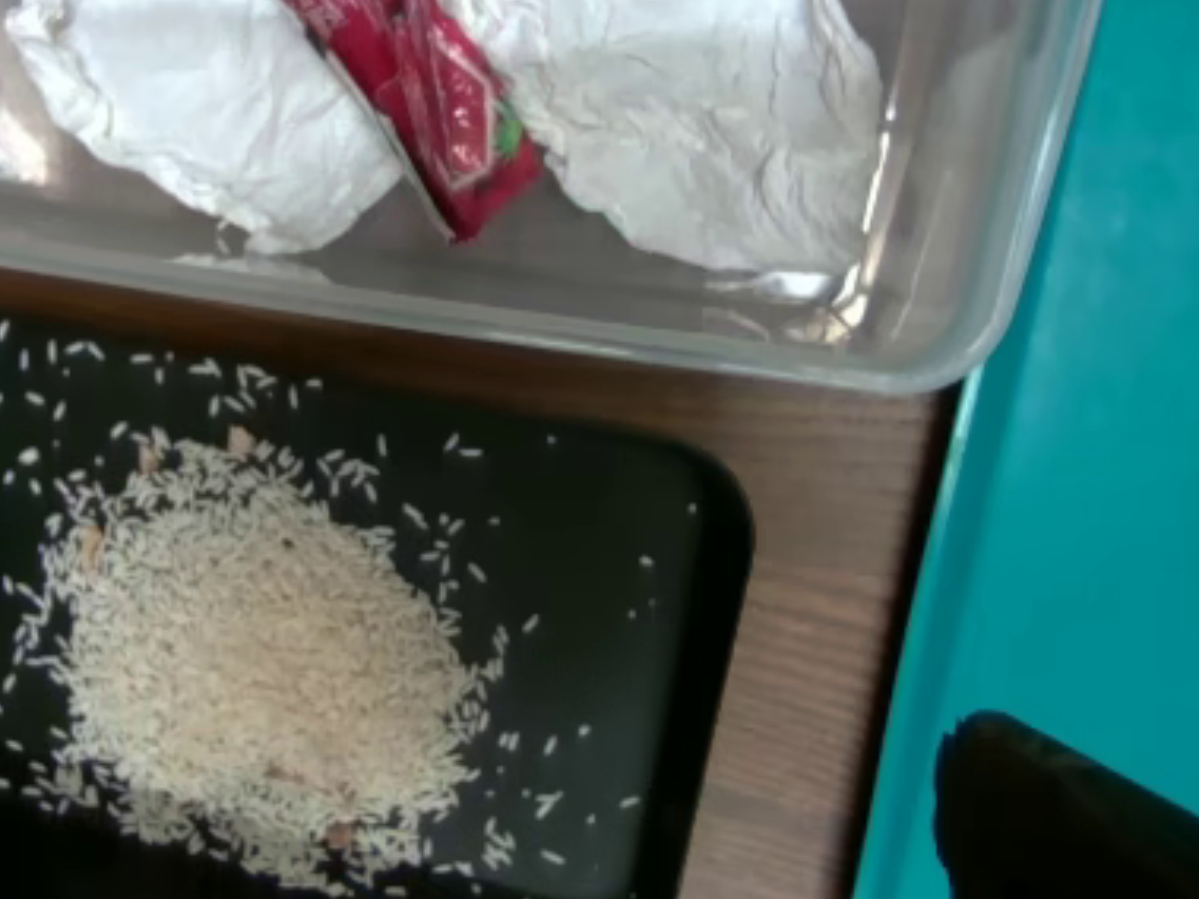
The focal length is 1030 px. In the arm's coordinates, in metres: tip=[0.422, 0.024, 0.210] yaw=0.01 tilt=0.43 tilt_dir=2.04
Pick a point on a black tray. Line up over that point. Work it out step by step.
Black tray: pixel (599, 498)
Going straight down, the gripper lands at: (591, 450)
Error right in the picture ≈ 0.002 m
Error up in the picture ≈ -0.014 m
Picture right, in the arm's axes = (cos(yaw), sin(yaw)) = (cos(0.01), sin(0.01)) = (1.000, 0.010)
Picture up, in the arm's axes = (-sin(yaw), cos(yaw)) = (-0.010, 1.000)
Move = error right × picture right + error up × picture up = 0.002 × (1.000, 0.010) + (-0.014) × (-0.010, 1.000) = (0.002, -0.014) m
New position = tip + move = (0.422, 0.024) + (0.002, -0.014) = (0.424, 0.010) m
Distance to move = √(0.002² + (-0.014)²) = 0.014 m
Lined up to begin with (within 0.02 m)? 0.014 < 0.02, so yes
